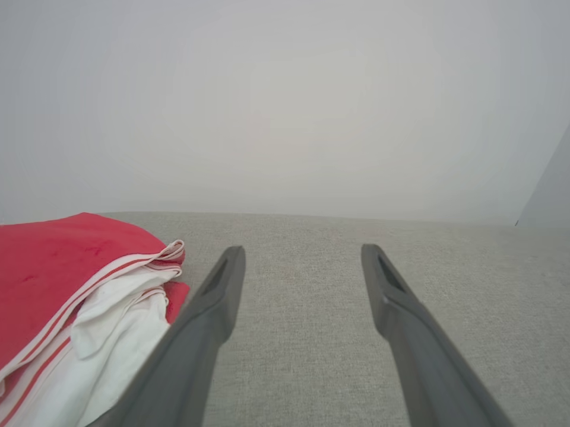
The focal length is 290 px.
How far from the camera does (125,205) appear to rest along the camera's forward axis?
61.0cm

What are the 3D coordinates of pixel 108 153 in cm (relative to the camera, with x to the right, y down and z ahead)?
(-32.5, -11.0, 55.7)

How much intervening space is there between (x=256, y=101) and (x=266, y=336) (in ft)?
1.347

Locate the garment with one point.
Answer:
(40,284)

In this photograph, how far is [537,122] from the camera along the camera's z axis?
57.6 cm

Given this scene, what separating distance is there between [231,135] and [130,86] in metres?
0.182

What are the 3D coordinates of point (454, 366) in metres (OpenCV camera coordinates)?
(0.035, 0.032, 0.059)

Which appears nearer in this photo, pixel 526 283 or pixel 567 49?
pixel 526 283

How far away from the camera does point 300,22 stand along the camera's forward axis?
467 millimetres

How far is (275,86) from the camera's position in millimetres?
514

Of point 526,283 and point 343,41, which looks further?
point 343,41

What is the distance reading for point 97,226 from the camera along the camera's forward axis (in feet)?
0.917

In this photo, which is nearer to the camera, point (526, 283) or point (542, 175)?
point (526, 283)

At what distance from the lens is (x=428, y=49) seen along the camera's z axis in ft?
1.635

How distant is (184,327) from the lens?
0.240 ft

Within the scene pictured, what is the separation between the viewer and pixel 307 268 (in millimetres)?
330

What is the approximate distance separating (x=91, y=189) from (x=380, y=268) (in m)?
0.647

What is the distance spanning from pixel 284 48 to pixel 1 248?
451mm
